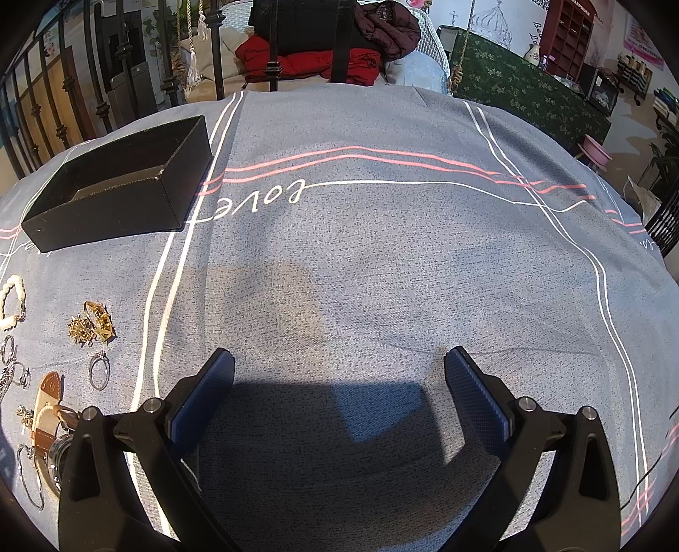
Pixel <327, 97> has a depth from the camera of 259 millimeters.
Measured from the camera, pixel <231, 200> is 159 millimeters away.
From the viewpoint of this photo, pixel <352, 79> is 749 millimeters away.
